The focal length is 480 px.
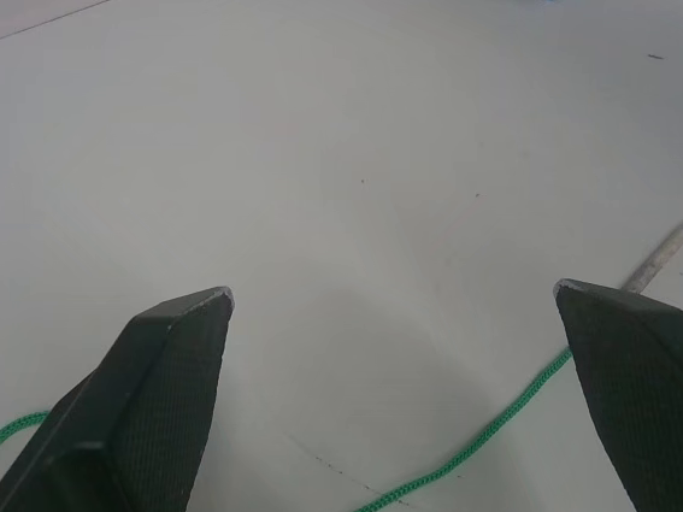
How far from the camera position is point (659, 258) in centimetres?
17.3

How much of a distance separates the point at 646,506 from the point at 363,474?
0.072 meters

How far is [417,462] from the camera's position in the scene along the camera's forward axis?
0.127 metres

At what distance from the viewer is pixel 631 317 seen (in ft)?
0.241

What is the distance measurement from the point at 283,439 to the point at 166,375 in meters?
0.069

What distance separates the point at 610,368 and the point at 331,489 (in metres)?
0.077

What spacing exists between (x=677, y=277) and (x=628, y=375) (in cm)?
12.1

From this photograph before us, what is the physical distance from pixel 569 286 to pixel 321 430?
0.250 feet

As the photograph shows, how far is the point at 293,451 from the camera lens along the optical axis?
0.421ft

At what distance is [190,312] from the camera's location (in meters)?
0.080

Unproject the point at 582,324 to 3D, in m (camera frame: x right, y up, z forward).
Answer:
(0.047, -0.013, 0.091)

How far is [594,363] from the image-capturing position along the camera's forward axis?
0.086m

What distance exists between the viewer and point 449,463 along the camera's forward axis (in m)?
0.124

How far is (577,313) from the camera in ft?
0.305

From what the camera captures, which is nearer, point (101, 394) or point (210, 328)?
point (101, 394)

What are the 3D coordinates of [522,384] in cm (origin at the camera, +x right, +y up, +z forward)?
(5.3, -3.7, 13.6)

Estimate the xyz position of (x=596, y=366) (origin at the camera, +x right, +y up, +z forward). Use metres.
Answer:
(0.047, -0.020, 0.085)

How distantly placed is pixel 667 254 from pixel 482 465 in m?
0.113

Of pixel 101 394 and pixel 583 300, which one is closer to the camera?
pixel 101 394

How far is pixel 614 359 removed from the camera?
0.260 ft
